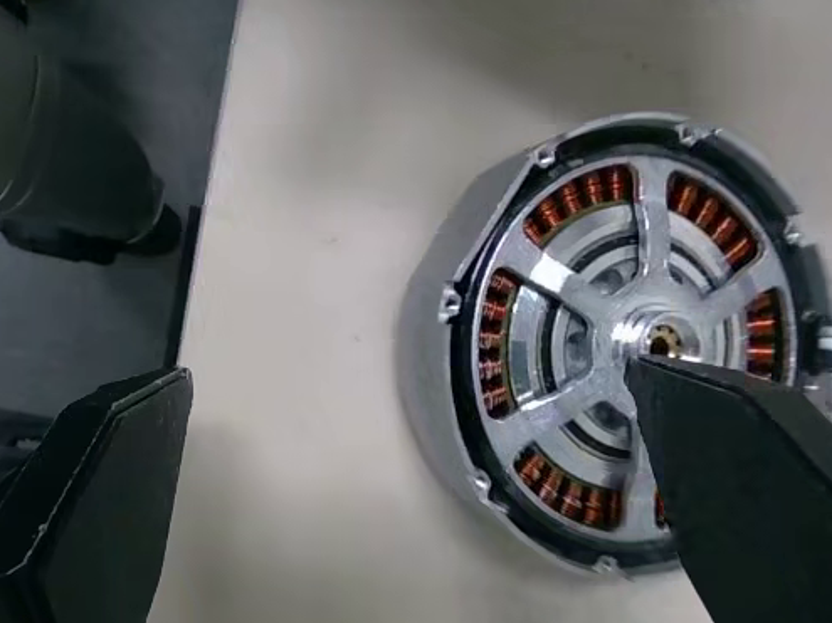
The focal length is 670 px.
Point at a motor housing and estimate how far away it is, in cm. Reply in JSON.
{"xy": [434, 398], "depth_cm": 13.1}
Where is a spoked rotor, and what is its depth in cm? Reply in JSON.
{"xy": [636, 329], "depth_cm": 13.0}
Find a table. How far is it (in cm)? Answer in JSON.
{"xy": [306, 462], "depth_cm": 13.6}
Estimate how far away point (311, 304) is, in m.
0.136
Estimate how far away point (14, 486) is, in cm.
6.6
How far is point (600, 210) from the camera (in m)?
0.132
